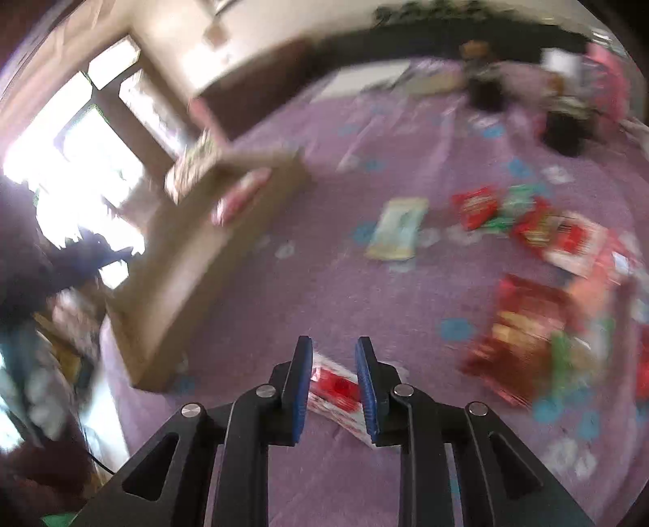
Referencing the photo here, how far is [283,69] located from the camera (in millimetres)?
1138

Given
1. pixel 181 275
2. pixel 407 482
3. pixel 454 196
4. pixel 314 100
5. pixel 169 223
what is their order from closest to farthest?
pixel 407 482, pixel 454 196, pixel 181 275, pixel 169 223, pixel 314 100

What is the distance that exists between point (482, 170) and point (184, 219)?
1.345 feet

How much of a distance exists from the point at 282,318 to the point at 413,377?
0.106 m

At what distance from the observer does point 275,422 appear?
67 mm

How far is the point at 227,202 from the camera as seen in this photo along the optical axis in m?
0.283

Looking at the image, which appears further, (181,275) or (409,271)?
(181,275)

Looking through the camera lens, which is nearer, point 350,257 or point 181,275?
point 350,257

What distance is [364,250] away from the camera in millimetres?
193

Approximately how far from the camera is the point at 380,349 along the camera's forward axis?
0.150 m

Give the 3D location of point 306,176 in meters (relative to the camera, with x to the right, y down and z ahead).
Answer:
(-0.029, -0.118, 0.272)

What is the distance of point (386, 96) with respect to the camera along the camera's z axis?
13.39 inches

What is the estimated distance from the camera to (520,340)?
0.348ft

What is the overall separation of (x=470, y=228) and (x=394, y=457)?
16.2 cm

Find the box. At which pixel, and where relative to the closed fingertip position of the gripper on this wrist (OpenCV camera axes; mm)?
(190, 259), offset (-178, -60, 150)

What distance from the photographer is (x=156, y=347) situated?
0.179 m

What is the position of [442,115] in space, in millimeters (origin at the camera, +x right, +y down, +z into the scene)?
(148, -216, 255)

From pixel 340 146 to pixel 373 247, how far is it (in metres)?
0.174
